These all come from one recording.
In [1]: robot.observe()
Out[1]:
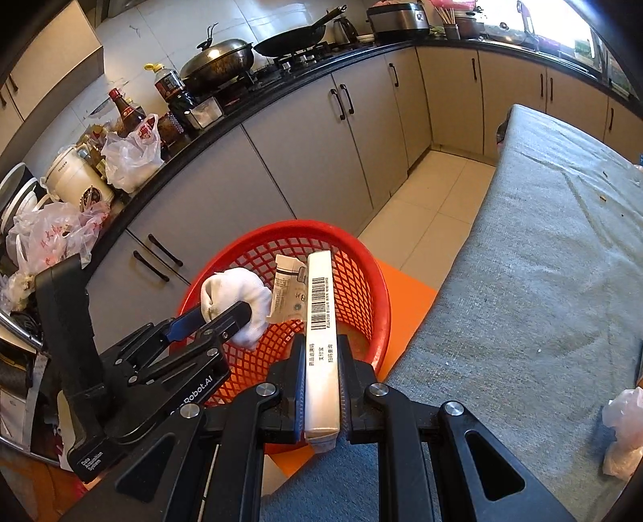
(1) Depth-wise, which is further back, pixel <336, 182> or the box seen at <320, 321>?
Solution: Pixel <336, 182>.
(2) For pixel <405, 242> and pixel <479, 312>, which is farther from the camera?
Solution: Pixel <405, 242>.
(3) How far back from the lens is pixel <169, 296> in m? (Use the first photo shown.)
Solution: About 0.599m.
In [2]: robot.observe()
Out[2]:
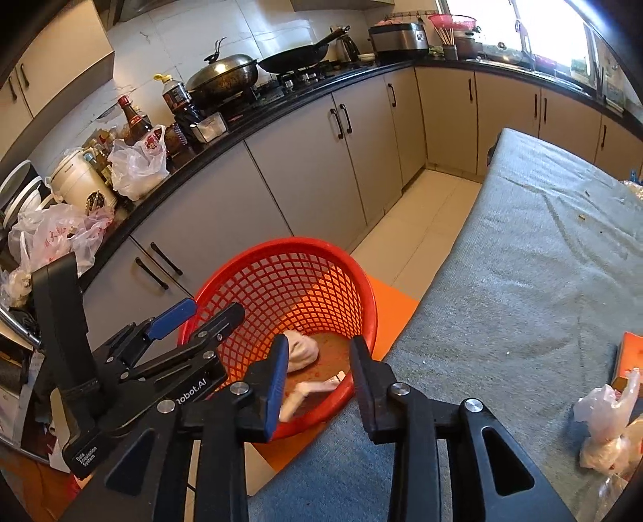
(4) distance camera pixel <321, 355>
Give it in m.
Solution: About 0.363m.
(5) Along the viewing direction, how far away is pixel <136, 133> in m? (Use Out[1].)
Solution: About 0.413m.
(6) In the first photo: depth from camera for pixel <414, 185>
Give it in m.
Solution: About 1.236m.
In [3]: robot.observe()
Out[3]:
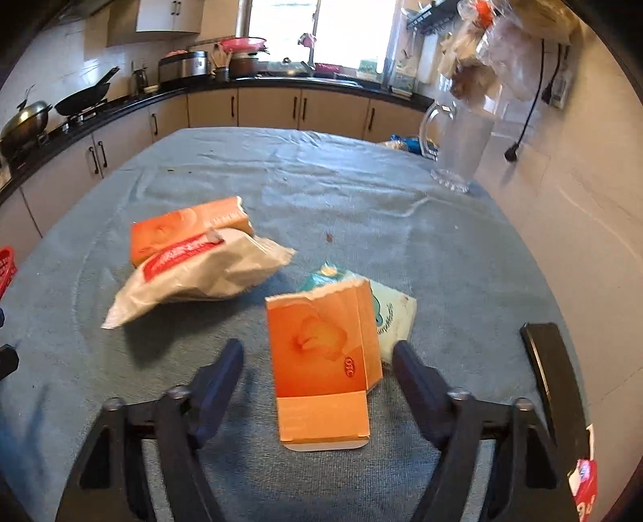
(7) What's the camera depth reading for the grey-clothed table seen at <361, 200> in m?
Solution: About 0.278m.
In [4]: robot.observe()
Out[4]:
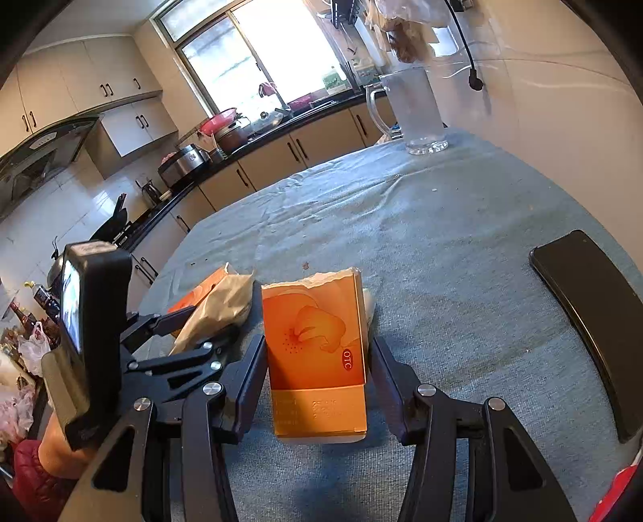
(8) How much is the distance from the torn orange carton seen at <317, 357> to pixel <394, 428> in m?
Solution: About 0.049m.
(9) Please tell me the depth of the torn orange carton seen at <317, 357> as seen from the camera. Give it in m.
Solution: About 0.109m.
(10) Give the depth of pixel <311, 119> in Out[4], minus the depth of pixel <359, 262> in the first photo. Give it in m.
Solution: 0.976m.
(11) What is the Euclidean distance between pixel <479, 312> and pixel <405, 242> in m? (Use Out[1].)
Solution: About 0.997m.
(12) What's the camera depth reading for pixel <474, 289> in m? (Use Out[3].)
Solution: About 0.204m.
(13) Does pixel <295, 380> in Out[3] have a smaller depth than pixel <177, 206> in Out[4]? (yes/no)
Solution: Yes.
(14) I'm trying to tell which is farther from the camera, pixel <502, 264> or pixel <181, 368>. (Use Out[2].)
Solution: Pixel <502, 264>.
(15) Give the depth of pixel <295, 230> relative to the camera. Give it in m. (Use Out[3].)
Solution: About 0.223m.
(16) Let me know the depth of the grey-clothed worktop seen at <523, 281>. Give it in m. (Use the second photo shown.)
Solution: About 0.159m.
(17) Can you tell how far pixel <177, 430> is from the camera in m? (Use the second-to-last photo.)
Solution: About 0.054m.
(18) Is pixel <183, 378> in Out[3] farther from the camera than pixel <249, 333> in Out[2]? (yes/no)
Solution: No.
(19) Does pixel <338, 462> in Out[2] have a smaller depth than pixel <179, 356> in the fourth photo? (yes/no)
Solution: Yes.
